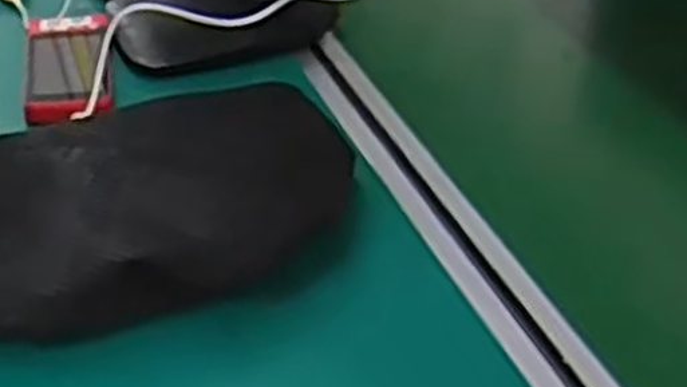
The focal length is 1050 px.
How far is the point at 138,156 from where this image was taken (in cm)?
53.6

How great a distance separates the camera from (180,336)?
0.54 m

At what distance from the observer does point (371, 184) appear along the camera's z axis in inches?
25.57

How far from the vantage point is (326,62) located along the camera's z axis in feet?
2.55

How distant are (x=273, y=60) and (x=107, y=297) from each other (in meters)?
0.29

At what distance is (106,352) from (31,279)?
53 mm

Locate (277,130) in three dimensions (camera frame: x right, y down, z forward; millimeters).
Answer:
(-37, -36, 600)

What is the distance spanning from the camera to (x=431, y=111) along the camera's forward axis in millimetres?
1769

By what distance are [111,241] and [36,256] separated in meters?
0.04

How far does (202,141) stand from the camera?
1.832 ft

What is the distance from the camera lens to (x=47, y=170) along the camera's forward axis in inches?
20.49

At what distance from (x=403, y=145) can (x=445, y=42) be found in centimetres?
109.2

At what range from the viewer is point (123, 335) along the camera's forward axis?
1.747ft

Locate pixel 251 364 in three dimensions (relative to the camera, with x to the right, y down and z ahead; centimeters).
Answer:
(-4.7, 8.7, 53.7)

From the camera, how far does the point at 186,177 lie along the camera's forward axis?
1.795 ft

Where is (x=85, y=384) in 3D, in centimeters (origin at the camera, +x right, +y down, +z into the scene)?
(-12.7, 9.5, 51.2)

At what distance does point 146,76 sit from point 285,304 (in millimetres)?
262
